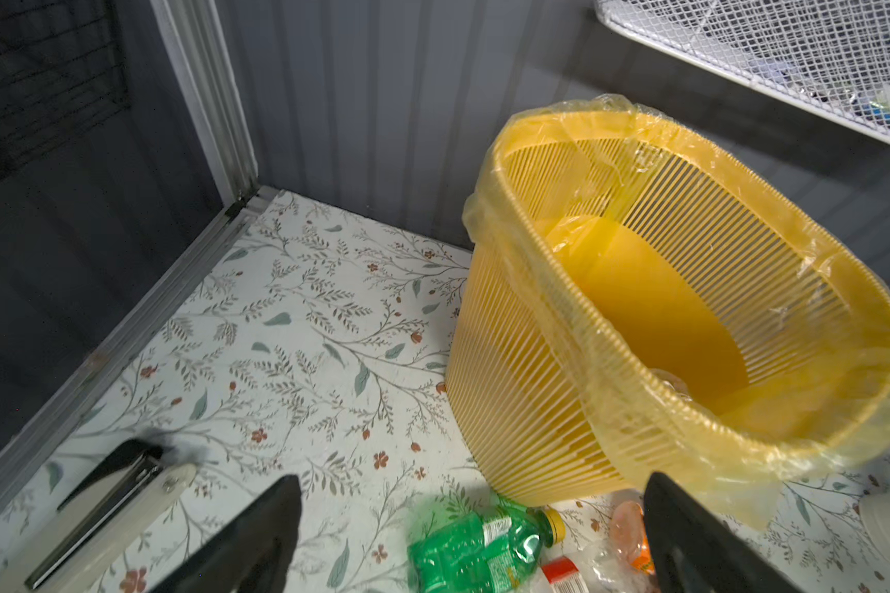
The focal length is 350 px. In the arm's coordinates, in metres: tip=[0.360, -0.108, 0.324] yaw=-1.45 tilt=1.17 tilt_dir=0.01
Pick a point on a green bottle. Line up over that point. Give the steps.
Green bottle: pixel (472, 561)
Going straight down, the gripper lands at: (389, 573)
Offset right in the image: about 0.071 m
Offset up in the image: about 0.006 m
Image right, in the arm's axes = (cos(yaw), sin(yaw)) = (cos(-1.45), sin(-1.45)) = (0.121, -0.993)
Image up, in the arm's axes = (-sin(yaw), cos(yaw)) = (0.993, 0.121)
Move = offset right * image right + offset up * image up = 0.071 * (0.121, -0.993) + 0.006 * (0.993, 0.121) = (0.015, -0.070) m
Goal = tip + move = (0.360, -0.108) + (0.015, -0.070) = (0.375, -0.178) m
Length of the move = sqrt(0.015^2 + (-0.070)^2) = 0.072 m
Lined up to begin with (within 0.02 m)? 0.072 >= 0.02, so no
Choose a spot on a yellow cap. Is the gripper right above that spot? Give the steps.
Yellow cap: pixel (551, 513)
Going straight down, the gripper lands at: (389, 573)
Offset right in the image: about 0.160 m
Offset up in the image: about 0.045 m
Image right, in the arm's axes = (cos(yaw), sin(yaw)) = (cos(-1.45), sin(-1.45)) = (0.121, -0.993)
Image up, in the arm's axes = (-sin(yaw), cos(yaw)) = (0.993, 0.121)
Move = offset right * image right + offset up * image up = 0.160 * (0.121, -0.993) + 0.045 * (0.993, 0.121) = (0.064, -0.153) m
Goal = tip + move = (0.360, -0.108) + (0.064, -0.153) = (0.424, -0.261) m
Length of the move = sqrt(0.064^2 + (-0.153)^2) = 0.166 m
Lined up (within 0.02 m)? 0.166 >= 0.02, so no
